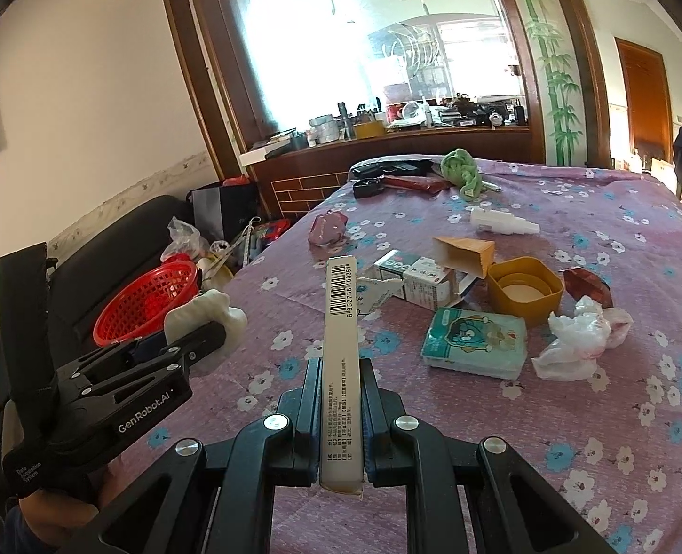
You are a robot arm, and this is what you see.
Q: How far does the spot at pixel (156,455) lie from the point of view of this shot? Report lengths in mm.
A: around 179 millimetres
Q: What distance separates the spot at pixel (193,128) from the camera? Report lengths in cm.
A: around 136.1 centimetres
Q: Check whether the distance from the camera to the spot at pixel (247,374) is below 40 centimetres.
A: yep
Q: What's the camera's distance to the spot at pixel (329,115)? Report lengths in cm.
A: around 103.0 centimetres
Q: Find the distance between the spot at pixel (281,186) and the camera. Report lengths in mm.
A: around 1256 millimetres
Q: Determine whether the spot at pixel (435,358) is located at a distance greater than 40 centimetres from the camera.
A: nope
